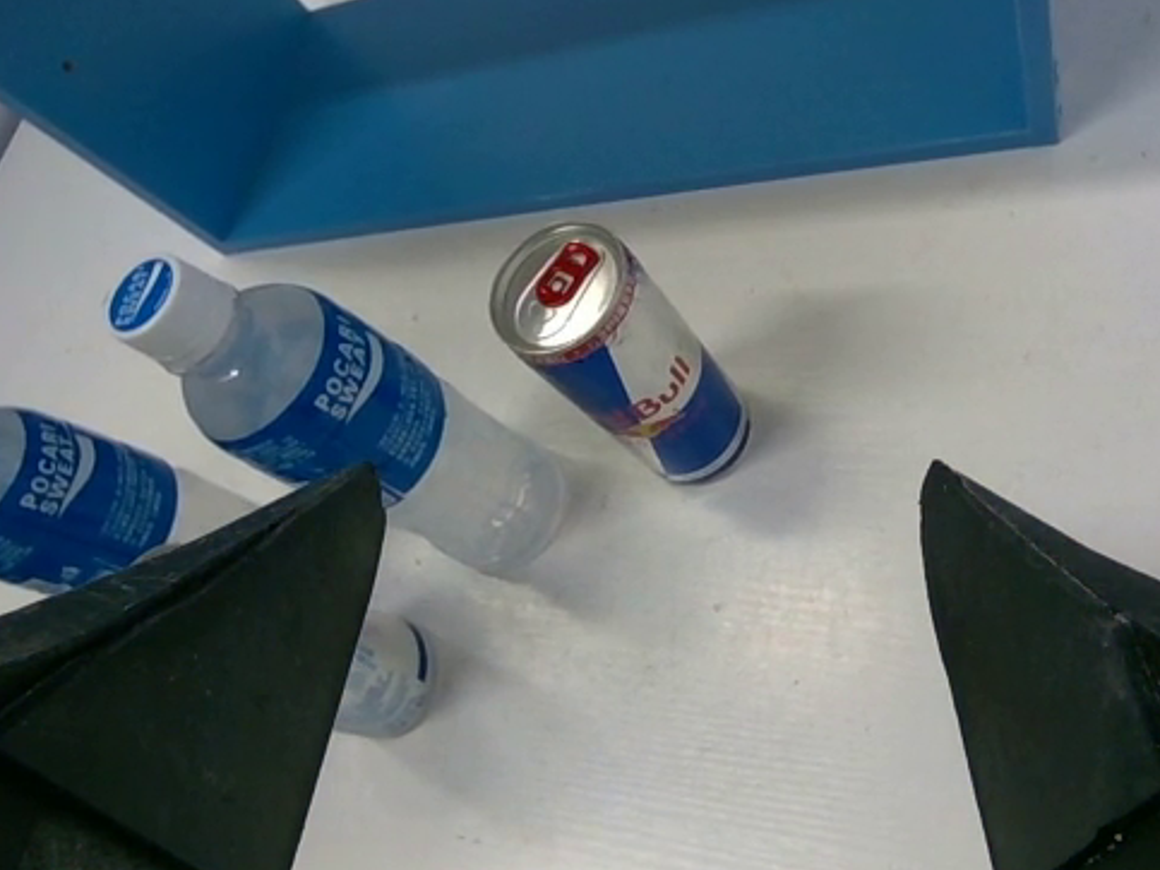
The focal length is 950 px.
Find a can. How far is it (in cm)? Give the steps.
Pixel: (577, 308)
Edges: (577, 404), (674, 307)
Size in pixels = √((674 − 577)² + (404 − 307)²) = 137 px
Actual size ≈ 4.9 cm
Depth = focal length × actual size / size in pixels = 950 × 4.9 / 137 = 34.0 cm
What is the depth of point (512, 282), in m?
0.33
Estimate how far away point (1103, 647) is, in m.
0.08
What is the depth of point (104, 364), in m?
0.61
